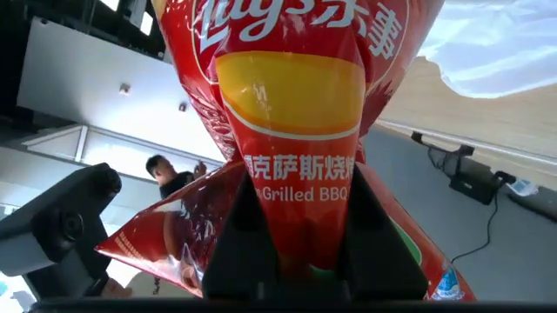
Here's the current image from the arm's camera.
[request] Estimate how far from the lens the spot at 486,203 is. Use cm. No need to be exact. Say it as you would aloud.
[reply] one hundred fifteen centimetres
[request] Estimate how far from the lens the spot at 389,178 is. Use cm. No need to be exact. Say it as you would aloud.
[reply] one hundred seventy-five centimetres
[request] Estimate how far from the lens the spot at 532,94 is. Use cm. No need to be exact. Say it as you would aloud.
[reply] twenty-six centimetres
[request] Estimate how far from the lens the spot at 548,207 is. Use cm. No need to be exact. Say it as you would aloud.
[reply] ninety-six centimetres
